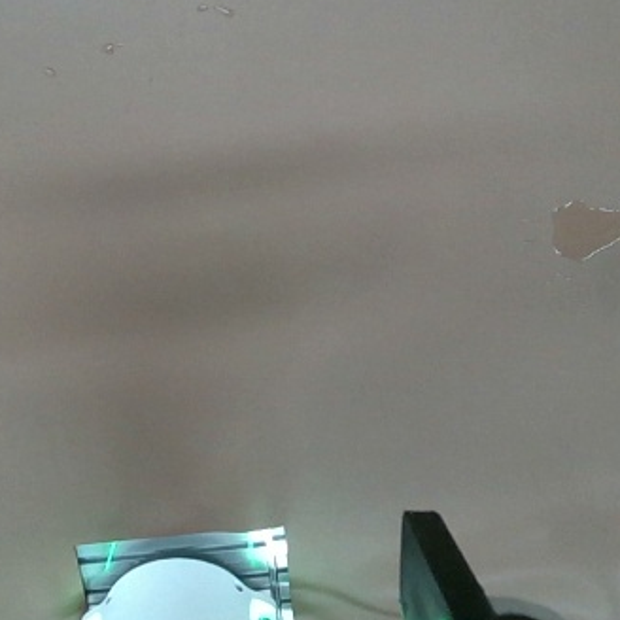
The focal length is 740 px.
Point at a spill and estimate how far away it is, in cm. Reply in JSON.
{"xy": [583, 231], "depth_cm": 58.1}
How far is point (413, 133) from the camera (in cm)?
54.9
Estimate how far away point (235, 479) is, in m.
0.657
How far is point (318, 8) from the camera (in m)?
0.515
